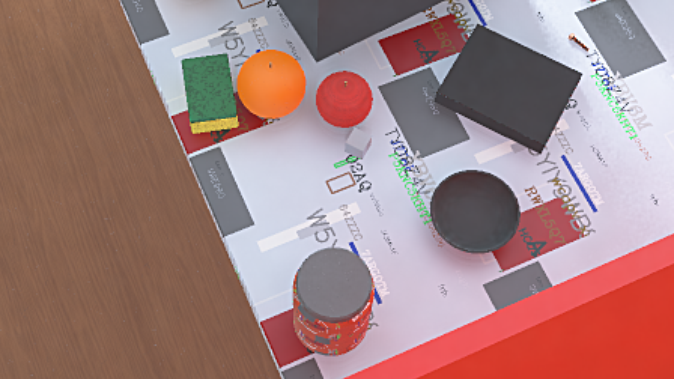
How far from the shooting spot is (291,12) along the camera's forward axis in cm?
131.7

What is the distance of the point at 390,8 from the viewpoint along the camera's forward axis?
4.271 feet

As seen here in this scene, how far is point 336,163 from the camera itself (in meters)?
1.262

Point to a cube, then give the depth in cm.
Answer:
(358, 143), 124.7 cm

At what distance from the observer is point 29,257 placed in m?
2.016

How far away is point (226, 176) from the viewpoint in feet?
4.102

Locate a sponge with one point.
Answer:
[209,93]

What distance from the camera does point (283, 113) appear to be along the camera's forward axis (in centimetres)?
124.7
